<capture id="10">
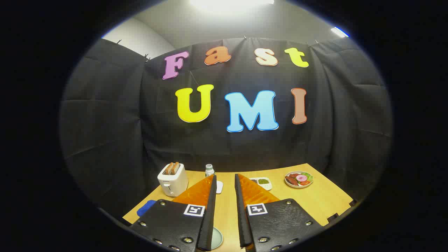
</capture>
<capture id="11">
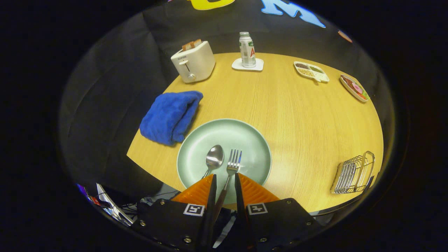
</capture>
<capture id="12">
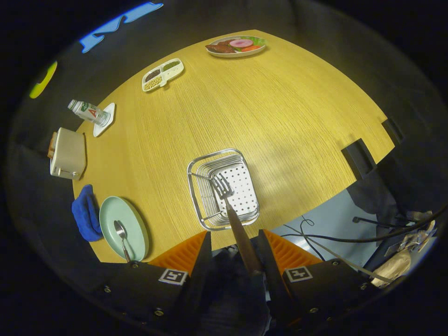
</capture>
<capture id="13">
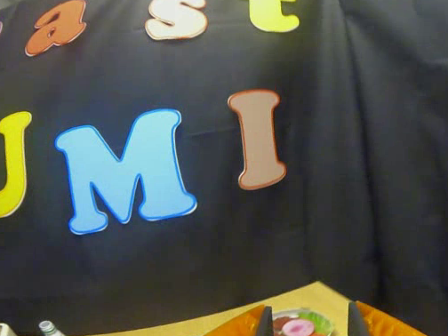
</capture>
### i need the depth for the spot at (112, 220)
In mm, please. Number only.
781

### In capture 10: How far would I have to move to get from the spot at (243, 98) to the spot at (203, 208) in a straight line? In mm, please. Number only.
839

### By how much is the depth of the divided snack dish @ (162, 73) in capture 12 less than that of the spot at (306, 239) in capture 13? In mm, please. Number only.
538

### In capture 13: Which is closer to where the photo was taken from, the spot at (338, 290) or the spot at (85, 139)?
spot at (85, 139)

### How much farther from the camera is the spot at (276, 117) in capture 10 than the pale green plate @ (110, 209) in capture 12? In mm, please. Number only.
498

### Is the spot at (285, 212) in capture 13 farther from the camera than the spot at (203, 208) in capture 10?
Yes.

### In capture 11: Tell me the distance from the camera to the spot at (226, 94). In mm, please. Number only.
359

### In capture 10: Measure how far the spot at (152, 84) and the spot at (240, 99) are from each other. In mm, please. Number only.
868

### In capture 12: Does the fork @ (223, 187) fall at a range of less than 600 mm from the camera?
Yes.

